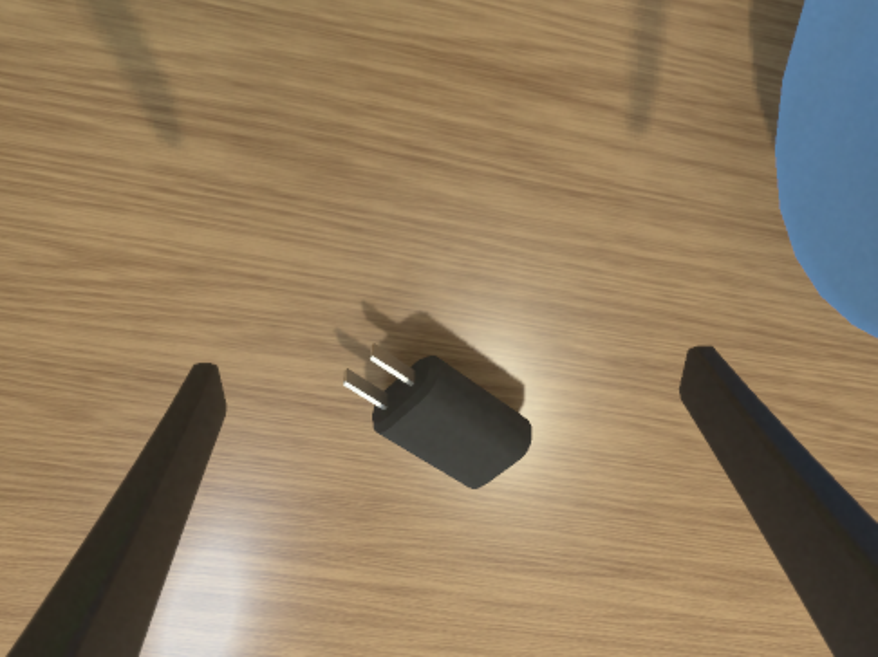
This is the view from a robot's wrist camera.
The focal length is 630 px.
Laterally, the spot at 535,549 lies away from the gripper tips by 4.1 cm right.
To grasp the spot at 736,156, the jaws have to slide right.
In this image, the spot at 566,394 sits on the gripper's right.
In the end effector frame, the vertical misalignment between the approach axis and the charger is 3.7 cm down.
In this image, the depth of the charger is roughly 18.7 cm.
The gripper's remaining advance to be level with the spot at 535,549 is 5.4 cm.
